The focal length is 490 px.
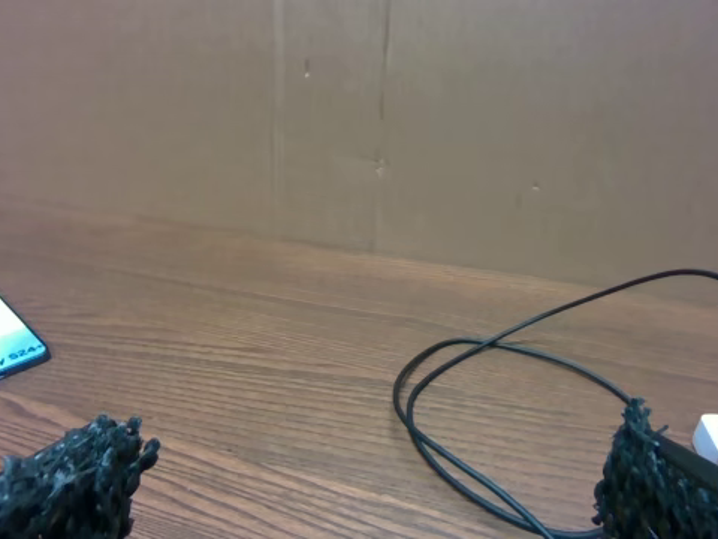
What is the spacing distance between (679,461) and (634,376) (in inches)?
16.17

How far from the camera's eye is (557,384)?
0.415 m

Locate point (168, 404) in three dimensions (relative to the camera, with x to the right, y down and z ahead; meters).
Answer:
(-0.147, 0.105, 0.380)

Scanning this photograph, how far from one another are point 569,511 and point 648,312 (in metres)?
0.323

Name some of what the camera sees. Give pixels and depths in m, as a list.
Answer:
- brown cardboard wall [501, 120]: 0.554 m

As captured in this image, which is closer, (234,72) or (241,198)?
(234,72)

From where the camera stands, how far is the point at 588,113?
1.719ft

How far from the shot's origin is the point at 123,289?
0.546 m

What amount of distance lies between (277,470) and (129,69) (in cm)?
59.8

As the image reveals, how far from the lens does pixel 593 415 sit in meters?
0.380

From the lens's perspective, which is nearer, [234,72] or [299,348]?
[299,348]

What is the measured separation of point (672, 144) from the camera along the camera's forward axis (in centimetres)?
51.0

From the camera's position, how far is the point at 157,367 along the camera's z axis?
1.385 feet

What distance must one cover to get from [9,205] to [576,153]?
84.5 cm

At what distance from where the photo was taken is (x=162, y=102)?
0.678 m

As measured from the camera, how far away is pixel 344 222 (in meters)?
0.661

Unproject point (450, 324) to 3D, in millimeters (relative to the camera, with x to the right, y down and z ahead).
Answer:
(95, 56, 499)

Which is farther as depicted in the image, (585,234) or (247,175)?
(247,175)
